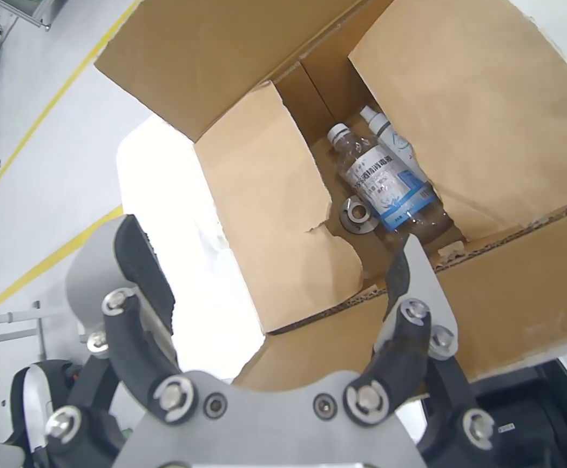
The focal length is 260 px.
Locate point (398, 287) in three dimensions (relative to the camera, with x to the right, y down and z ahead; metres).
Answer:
(0.044, 0.020, 0.101)

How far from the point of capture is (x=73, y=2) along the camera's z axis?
2115mm

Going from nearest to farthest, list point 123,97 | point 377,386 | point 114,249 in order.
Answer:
1. point 377,386
2. point 114,249
3. point 123,97

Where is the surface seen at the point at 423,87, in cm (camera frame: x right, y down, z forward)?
(12.5, -13.1, 22.4)

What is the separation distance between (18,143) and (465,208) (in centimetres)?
372.4

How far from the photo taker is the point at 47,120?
2107 millimetres

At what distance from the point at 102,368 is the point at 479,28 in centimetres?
31.0

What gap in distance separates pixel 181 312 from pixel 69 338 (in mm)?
1879

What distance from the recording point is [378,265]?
0.355 metres

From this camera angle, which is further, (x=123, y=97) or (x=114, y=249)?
(x=123, y=97)

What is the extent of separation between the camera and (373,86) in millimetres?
256

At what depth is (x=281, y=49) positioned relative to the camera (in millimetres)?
247

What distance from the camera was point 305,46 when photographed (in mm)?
247

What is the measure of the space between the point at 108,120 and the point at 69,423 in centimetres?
217.4

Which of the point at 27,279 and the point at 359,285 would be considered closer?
the point at 359,285

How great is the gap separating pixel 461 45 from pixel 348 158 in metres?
0.157

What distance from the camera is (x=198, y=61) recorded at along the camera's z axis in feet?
0.781

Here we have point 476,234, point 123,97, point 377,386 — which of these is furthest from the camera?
point 123,97

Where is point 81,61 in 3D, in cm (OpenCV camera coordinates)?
(-167.8, -143.6, 192.2)

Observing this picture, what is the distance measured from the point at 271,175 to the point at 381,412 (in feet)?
0.698

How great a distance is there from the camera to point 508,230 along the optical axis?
190 mm

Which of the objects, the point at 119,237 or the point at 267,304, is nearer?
the point at 119,237

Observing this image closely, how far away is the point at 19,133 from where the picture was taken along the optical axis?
237.7 cm
